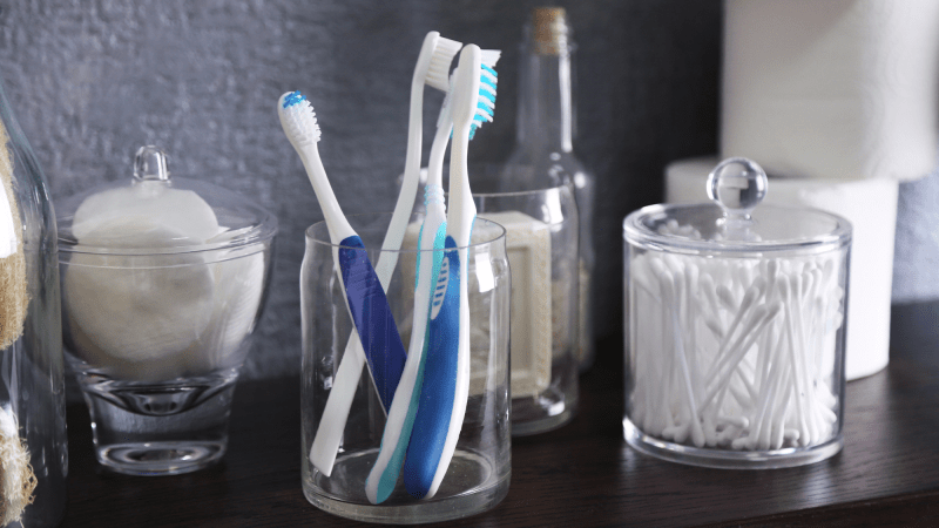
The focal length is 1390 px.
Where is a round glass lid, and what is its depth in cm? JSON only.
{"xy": [736, 218], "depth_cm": 62.9}
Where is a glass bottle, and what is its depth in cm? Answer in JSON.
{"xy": [552, 141], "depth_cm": 71.9}
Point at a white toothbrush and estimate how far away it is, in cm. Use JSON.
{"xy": [421, 315], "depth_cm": 53.9}
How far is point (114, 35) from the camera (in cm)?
66.9
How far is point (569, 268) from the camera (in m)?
0.680
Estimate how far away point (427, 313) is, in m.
0.538
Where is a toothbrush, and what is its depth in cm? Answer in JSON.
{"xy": [450, 295], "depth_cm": 53.5}
